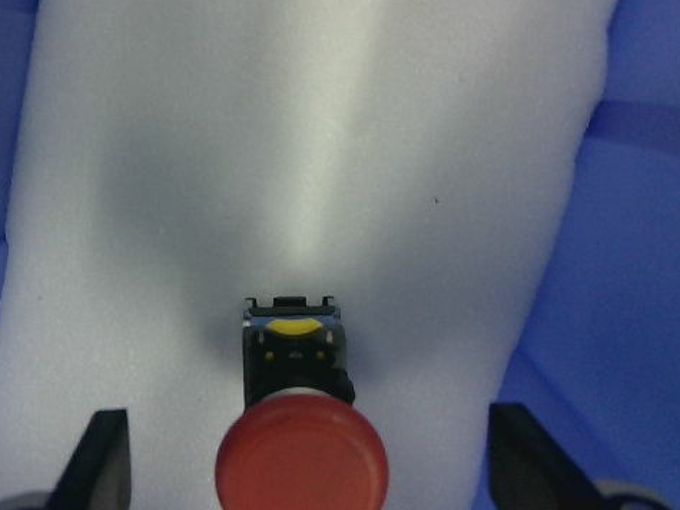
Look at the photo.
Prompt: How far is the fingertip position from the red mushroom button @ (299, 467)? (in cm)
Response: ~1.5 cm

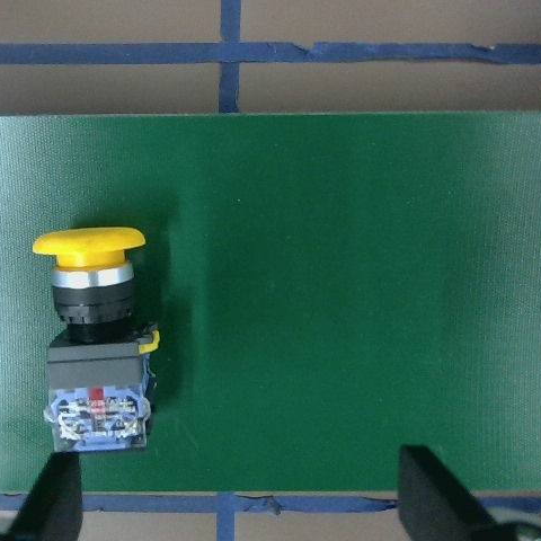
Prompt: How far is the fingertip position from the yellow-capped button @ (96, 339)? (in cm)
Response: ~6.0 cm

